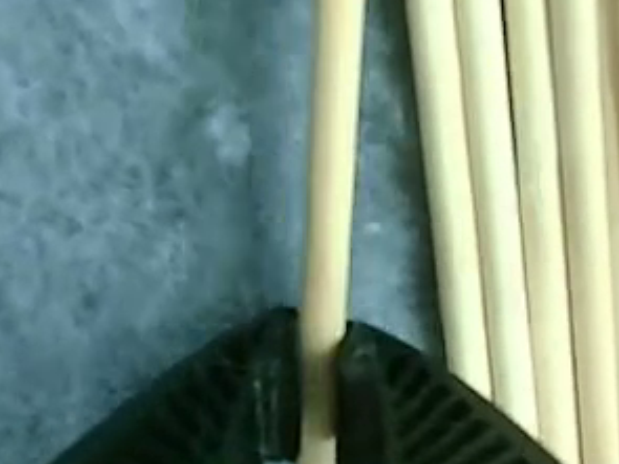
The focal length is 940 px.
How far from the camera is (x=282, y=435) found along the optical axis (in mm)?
116

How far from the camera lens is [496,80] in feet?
0.387

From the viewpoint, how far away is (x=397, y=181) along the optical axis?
123mm

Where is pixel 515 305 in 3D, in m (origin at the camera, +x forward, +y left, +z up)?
(0.127, -0.028, -0.010)

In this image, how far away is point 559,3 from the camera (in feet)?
0.374

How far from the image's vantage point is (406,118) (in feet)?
0.396

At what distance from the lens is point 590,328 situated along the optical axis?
0.127 meters

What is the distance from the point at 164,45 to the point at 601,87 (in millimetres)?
55

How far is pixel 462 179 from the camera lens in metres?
0.121

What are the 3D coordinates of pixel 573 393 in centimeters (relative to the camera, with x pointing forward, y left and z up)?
(13.3, -3.7, -2.3)

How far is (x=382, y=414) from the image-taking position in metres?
0.107

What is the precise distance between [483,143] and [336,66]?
25mm

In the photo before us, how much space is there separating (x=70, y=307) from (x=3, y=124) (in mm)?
25

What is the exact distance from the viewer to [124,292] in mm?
127

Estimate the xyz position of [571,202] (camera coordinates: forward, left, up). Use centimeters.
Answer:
(12.3, -3.5, 0.4)

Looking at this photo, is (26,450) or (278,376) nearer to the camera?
(278,376)

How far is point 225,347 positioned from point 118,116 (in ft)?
0.104

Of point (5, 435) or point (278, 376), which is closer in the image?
point (278, 376)

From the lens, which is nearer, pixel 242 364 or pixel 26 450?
pixel 242 364

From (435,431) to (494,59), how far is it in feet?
0.152
